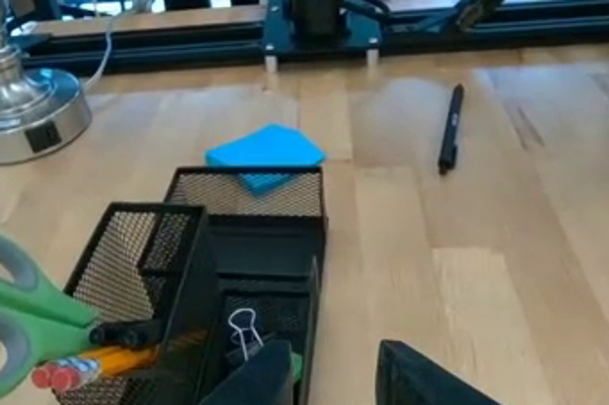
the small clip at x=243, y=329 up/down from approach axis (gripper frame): 8.8cm down
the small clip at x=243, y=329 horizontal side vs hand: left
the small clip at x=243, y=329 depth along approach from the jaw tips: 20.2cm
